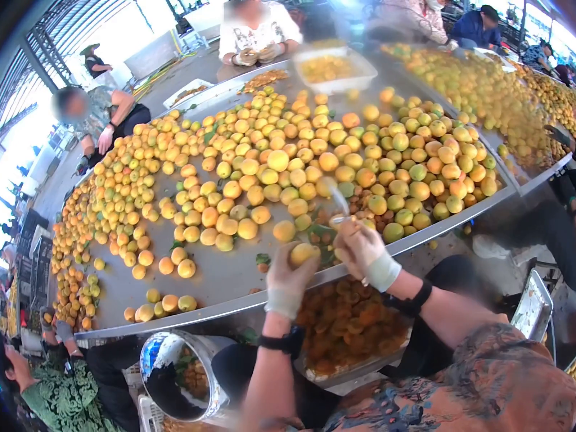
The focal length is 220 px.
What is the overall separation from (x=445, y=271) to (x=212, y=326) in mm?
869

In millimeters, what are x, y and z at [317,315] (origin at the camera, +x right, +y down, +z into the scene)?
(90, 302, 627)

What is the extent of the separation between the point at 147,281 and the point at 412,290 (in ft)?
2.308

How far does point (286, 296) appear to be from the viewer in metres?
0.342

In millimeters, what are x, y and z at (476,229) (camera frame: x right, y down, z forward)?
(779, 43, 671)

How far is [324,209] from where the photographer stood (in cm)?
53.6

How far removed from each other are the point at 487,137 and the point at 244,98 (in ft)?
3.381

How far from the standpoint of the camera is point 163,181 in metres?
0.785

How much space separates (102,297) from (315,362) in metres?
0.960

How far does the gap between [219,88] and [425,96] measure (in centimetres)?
97.6

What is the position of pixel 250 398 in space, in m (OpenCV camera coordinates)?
(-0.070, 0.314, 0.283)

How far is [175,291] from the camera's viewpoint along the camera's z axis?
0.551 m

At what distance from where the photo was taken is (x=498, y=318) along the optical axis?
206 mm

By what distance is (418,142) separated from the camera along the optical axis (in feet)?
1.642

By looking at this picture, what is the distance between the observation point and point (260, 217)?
539 millimetres

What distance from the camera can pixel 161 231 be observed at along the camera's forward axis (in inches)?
27.40

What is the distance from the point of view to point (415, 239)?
43.0 centimetres

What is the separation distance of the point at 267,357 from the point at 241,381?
12.4cm
